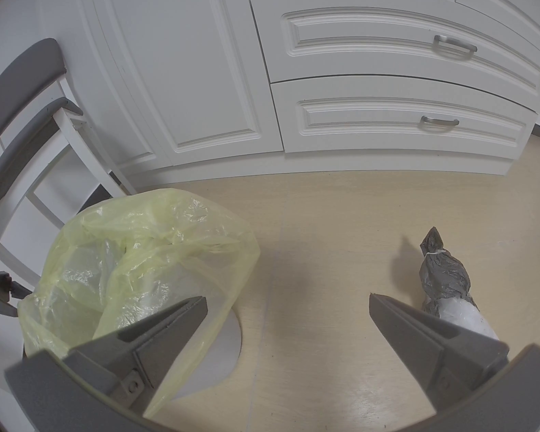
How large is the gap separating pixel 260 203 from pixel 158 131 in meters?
0.393

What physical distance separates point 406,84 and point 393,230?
0.315 meters

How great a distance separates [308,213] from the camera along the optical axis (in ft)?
1.372

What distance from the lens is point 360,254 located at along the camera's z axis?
1.048 ft

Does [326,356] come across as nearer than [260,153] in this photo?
Yes

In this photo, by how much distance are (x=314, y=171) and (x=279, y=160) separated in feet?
0.362

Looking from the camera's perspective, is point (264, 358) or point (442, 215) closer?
point (264, 358)

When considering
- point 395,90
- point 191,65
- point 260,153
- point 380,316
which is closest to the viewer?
point 380,316

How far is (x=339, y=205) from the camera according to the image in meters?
0.410

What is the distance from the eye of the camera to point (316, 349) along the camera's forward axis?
0.240 meters

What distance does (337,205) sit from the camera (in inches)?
16.21

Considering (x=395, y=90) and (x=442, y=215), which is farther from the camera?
(x=442, y=215)

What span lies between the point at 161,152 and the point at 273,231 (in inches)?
18.48

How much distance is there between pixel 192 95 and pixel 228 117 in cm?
10.9

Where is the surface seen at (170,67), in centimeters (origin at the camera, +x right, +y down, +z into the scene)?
(-24.5, -34.7, 31.2)

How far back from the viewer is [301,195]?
1.514 ft

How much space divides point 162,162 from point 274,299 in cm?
58.5

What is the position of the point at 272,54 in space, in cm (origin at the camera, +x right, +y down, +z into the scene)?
(-0.1, -31.8, 27.2)

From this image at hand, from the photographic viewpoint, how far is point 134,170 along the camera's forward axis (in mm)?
630

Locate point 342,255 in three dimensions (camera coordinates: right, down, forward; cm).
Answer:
(14.3, 7.9, 32.9)

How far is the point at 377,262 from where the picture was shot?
0.300m

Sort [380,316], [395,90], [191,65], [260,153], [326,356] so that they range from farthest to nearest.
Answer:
[260,153] > [191,65] > [395,90] > [326,356] > [380,316]

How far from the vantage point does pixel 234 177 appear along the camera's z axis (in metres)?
0.582
